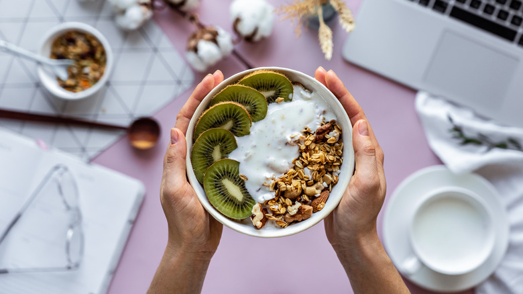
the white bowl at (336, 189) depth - 55.5 centimeters.
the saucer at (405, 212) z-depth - 71.1 centimeters.
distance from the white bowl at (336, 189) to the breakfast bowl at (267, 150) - 7.1 centimeters.
